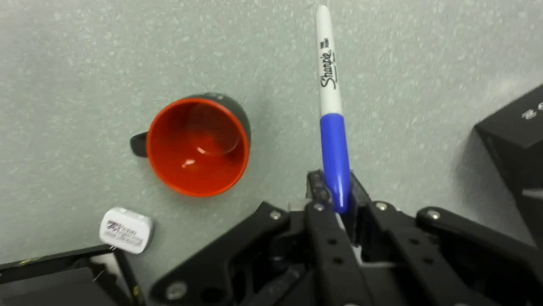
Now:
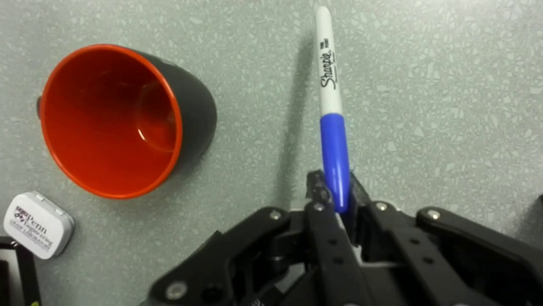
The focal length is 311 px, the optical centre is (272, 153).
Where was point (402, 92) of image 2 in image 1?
[375, 75]
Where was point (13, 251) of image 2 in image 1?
[111, 254]
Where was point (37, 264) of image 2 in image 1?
[130, 260]
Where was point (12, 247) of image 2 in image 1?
[110, 251]
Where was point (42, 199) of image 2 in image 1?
[125, 210]
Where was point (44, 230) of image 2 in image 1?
[134, 232]
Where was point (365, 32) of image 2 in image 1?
[343, 40]
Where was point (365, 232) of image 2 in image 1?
on the gripper
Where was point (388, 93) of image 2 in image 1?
[366, 78]
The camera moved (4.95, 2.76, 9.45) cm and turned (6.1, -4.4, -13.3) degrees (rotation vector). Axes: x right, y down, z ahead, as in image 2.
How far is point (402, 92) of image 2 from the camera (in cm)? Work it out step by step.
Same point in image 1: (375, 75)
Lens distortion: small
Without the rotation = (375, 75) rotated by (-6.1, 4.4, 13.3) degrees = (412, 136)
Parallax in y = 136 - 92 = 44 px
Pixels from centre = 136 - 153 = -17 px
Depth = (focal length × move down - pixels from centre × move ahead) / parallax = (311 × 2.76 - (-17) × 9.45) / 44 = (858.36 - (-160.65)) / 44 = 1019.01 / 44 = 23.2 cm
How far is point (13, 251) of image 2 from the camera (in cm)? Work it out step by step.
Same point in image 1: (111, 254)
Lens distortion: small
Without the rotation = (111, 254) rotated by (-6.1, 4.4, 13.3) degrees = (113, 249)
Parallax in x = 113 - 13 = 100 px
Pixels from centre = 113 - 272 = -159 px
Depth = (focal length × move right - pixels from centre × move ahead) / parallax = (311 × 4.95 - (-159) × 9.45) / 100 = (1539.45 - (-1502.55)) / 100 = 3042 / 100 = 30.4 cm
